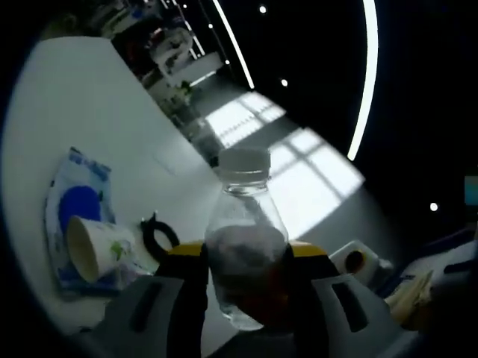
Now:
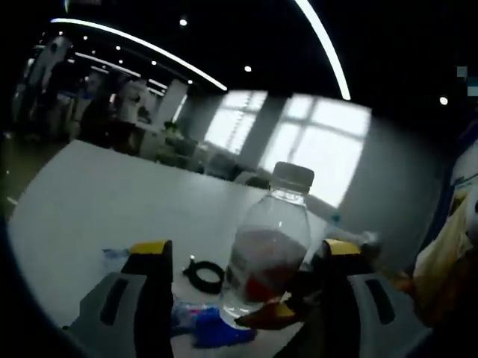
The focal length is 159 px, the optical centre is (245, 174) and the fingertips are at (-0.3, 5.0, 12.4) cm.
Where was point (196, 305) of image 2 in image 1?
[144, 269]
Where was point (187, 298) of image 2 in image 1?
[139, 257]
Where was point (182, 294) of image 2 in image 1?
[136, 249]
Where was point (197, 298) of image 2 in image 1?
[146, 261]
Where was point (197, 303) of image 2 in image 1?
[145, 267]
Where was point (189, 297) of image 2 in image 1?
[141, 256]
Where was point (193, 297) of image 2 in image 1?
[143, 259]
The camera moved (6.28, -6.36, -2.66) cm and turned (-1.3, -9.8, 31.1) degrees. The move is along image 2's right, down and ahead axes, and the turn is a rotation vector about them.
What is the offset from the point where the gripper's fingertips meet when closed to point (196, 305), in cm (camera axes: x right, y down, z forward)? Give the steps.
In image 1: (144, 269)
Lens distortion: too large to triangulate
Depth by eye ≈ 23.1 cm
Right of the camera ≈ -10.0 cm
Down from the camera ≈ 26.9 cm
From the fingertips = (right, down, depth) − fingertips = (-10.0, 26.9, 23.1) − (-0.3, 5.0, 12.4) = (-9.7, 21.9, 10.7) cm
Between the fingers? no
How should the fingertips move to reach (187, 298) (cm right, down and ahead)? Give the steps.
In image 1: (139, 257)
Lens distortion: too large to triangulate
Depth by eye ≈ 23.8 cm
Right of the camera ≈ -12.1 cm
Down from the camera ≈ 25.9 cm
From the fingertips = (right, down, depth) − fingertips = (-12.1, 25.9, 23.8) − (-0.3, 5.0, 12.4) = (-11.8, 20.9, 11.4) cm
Between the fingers? no
